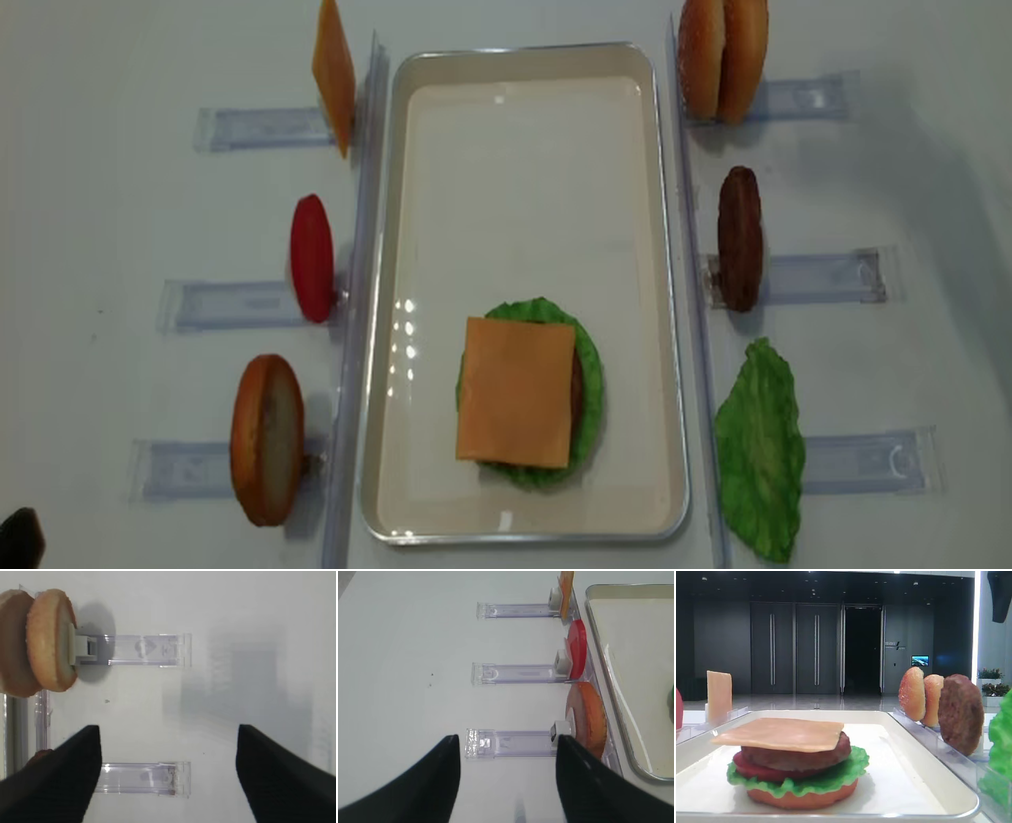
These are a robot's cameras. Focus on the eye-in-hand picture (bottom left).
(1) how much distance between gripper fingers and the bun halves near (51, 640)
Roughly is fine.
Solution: 14 centimeters.
